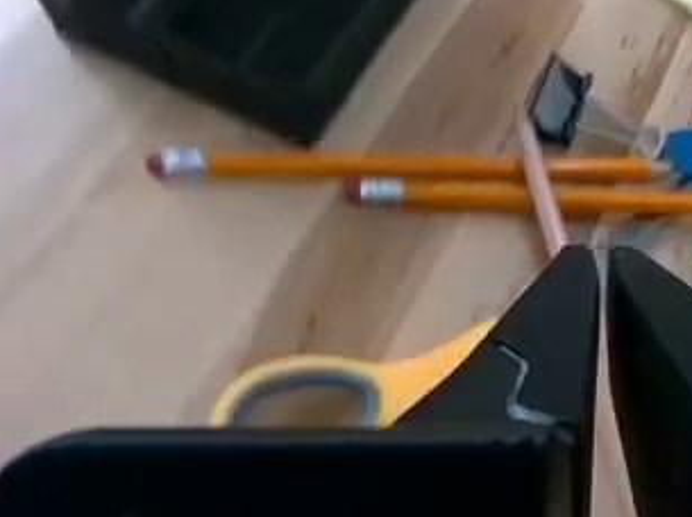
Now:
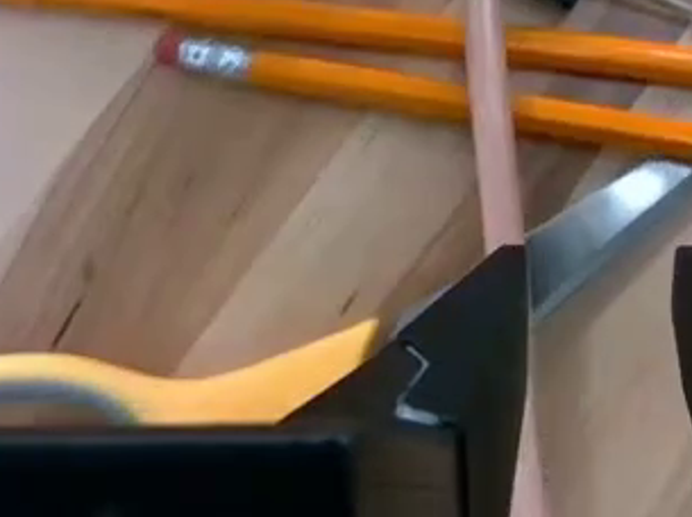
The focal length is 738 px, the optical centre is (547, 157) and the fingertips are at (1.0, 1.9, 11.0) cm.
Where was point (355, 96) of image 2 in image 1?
[461, 203]
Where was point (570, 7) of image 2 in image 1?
[568, 146]
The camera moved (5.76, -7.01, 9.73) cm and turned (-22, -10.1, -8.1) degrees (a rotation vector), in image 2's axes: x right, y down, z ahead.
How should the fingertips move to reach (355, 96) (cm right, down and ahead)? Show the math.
Match in image 1: (461, 203)
Lens distortion: small
With the camera's turn undone = (461, 203) rotated by (22, 10.1, 8.1) degrees = (607, -92)
Parallax in x = 607 - 355 = 252 px
Pixels from centre = 607 - 547 = 60 px
Depth = (focal length · move right - pixels from centre · move ahead) / parallax = (738 · 5.76 - 60 · 9.73) / 252 = (4250.88 - 583.8) / 252 = 3667.08 / 252 = 14.6 cm
Right of the camera = (x - centre x) · depth / focal length = (355 - 547) · 14.6 / 738 = -3.8 cm
Down from the camera = (y - centre y) · depth / focal length = (96 - 157) · 14.6 / 738 = -1.2 cm
From the fingertips = (right, down, depth) - fingertips = (-3.8, -1.2, 14.6) - (1.0, 1.9, 11.0) = (-4.8, -3.1, 3.6) cm
Would closing now pinch that exact spot? no
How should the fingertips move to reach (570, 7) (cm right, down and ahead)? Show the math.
Match in image 1: (568, 146)
Lens distortion: small
With the camera's turn undone = (568, 146) rotated by (22, 10.1, 8.1) degrees = (732, -144)
Parallax in x = 732 - 570 = 162 px
Pixels from centre = 732 - 547 = 185 px
Depth = (focal length · move right - pixels from centre · move ahead) / parallax = (738 · 5.76 - 185 · 9.73) / 162 = (4250.88 - 1800.05) / 162 = 2450.83 / 162 = 15.1 cm
Right of the camera = (x - centre x) · depth / focal length = (570 - 547) · 15.1 / 738 = 0.5 cm
Down from the camera = (y - centre y) · depth / focal length = (7 - 157) · 15.1 / 738 = -3.1 cm
From the fingertips = (right, down, depth) - fingertips = (0.5, -3.1, 15.1) - (1.0, 1.9, 11.0) = (-0.5, -5.0, 4.1) cm
Would closing now pinch that exact spot? no
